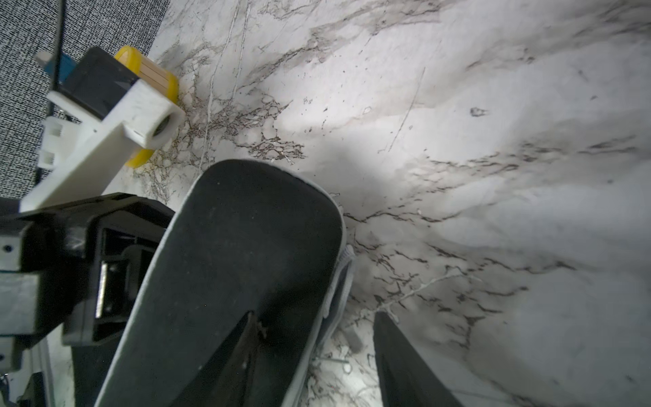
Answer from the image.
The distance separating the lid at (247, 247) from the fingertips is 43 mm.
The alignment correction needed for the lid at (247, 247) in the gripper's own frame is 30 mm to the left and 28 mm up.
